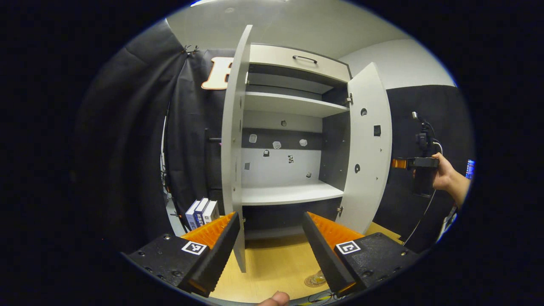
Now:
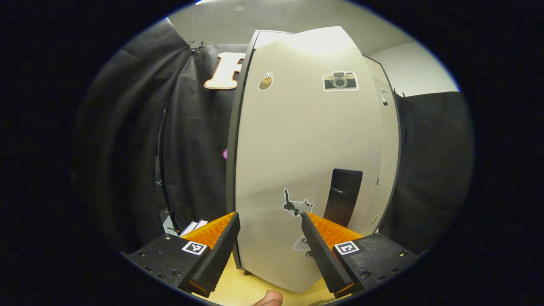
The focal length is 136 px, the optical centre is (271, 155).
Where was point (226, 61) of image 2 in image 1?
[219, 65]
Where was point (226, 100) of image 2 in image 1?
[220, 98]
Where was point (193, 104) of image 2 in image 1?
[191, 102]
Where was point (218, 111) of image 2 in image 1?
[213, 108]
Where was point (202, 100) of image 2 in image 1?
[199, 98]
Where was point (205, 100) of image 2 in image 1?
[201, 98]
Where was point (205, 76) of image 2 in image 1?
[201, 78]
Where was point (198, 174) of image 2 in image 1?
[198, 160]
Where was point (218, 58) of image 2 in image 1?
[212, 62]
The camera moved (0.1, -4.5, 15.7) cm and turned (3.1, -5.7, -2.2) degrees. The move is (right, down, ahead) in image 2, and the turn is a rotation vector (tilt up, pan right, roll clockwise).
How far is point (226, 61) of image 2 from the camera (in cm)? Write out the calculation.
Same point in image 1: (219, 65)
Lens distortion: too large to triangulate
Depth ≈ 53.1 cm
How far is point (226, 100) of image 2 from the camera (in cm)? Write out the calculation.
Same point in image 1: (220, 98)
Lens distortion: too large to triangulate
Depth ≈ 57.0 cm
